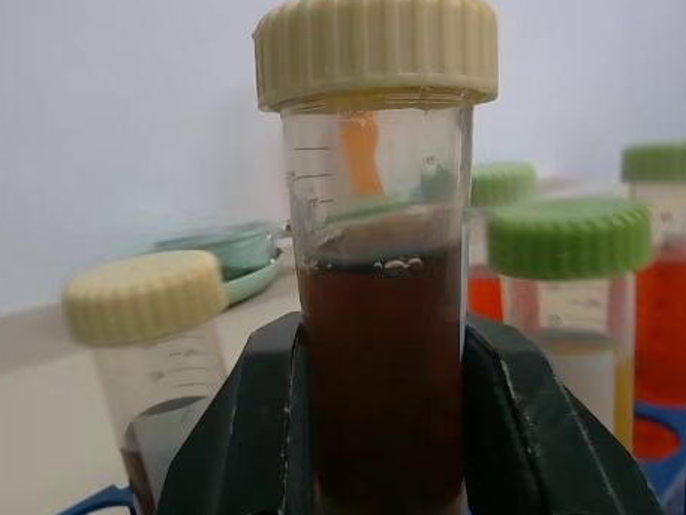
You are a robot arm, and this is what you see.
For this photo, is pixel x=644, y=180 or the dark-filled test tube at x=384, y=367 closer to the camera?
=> Should be the dark-filled test tube at x=384, y=367.
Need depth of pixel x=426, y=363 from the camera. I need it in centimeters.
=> Its depth is about 7.9 centimeters.
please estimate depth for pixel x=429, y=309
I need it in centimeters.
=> Looks like 7.8 centimeters.
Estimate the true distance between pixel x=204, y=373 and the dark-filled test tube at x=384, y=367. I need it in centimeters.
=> Straight line: 7.2 centimeters.
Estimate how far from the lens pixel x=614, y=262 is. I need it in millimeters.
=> Its depth is about 126 millimeters.
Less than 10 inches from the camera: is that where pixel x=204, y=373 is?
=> Yes.
